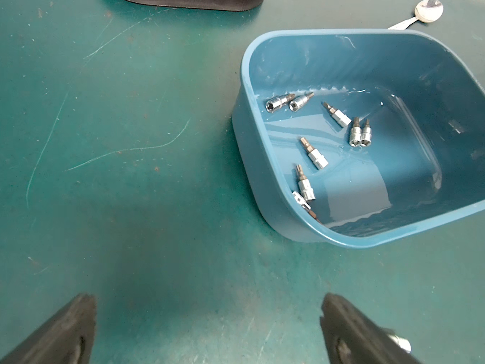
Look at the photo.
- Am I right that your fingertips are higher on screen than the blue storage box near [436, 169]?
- no
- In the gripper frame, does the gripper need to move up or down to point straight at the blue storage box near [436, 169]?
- down
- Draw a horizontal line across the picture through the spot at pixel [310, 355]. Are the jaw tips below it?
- no
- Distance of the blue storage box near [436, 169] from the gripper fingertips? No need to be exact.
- 29 cm
